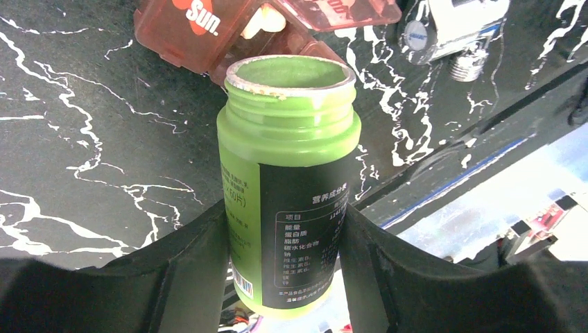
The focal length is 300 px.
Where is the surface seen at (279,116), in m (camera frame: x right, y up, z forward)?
(-0.002, 0.015, 0.083)

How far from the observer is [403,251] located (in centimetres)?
8.3

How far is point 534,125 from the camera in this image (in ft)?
1.076

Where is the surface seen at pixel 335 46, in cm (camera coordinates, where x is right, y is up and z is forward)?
(2.5, 6.5, 15.7)

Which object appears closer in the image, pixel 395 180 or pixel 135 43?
pixel 135 43

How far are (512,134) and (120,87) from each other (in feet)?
1.224

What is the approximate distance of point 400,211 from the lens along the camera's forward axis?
0.361 metres

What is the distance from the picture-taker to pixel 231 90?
3.43 inches

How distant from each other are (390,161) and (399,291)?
21.5cm

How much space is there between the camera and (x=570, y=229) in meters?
0.833

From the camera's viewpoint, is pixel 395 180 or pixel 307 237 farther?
pixel 395 180

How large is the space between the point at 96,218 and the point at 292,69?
15.5 cm

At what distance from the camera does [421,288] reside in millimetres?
55

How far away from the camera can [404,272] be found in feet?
0.206

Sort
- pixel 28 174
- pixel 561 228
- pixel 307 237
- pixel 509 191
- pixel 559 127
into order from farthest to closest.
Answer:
pixel 561 228, pixel 509 191, pixel 559 127, pixel 28 174, pixel 307 237

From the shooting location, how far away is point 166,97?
0.143 m

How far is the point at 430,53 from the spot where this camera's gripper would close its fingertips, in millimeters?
106

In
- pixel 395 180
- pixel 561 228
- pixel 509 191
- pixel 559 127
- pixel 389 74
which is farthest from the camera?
pixel 561 228

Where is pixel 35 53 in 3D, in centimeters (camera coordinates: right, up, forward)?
(-9.4, 4.3, 11.0)

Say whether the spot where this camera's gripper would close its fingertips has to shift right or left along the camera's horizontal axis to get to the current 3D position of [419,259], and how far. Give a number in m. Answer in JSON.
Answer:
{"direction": "right", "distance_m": 0.036}

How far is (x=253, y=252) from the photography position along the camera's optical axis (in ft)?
0.366

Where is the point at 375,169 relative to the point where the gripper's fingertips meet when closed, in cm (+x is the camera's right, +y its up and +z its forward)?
(8.0, 1.7, 11.7)

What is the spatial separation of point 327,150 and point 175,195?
0.137 metres

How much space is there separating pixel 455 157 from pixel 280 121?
28.9 centimetres

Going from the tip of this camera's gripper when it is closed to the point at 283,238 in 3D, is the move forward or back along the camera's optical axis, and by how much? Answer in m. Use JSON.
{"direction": "back", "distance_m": 0.046}

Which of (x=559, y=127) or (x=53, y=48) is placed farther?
(x=559, y=127)

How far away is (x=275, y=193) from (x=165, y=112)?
0.087m
